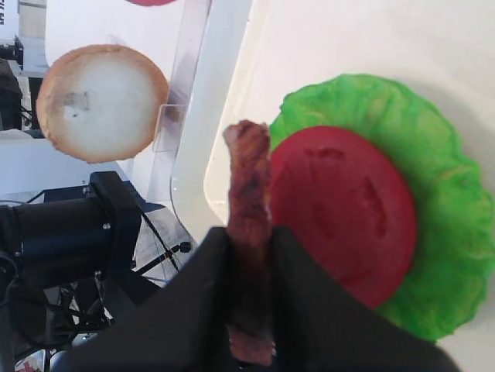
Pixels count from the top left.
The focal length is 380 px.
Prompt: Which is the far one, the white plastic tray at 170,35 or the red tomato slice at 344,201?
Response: Seen from the camera, of the white plastic tray at 170,35 and the red tomato slice at 344,201 the further one is the white plastic tray.

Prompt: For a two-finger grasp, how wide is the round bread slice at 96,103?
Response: Measured across, the round bread slice at 96,103 comes to 8.6 centimetres.

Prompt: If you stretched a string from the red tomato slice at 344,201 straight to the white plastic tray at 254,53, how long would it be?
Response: The segment joining the red tomato slice at 344,201 and the white plastic tray at 254,53 has a length of 12.4 centimetres.

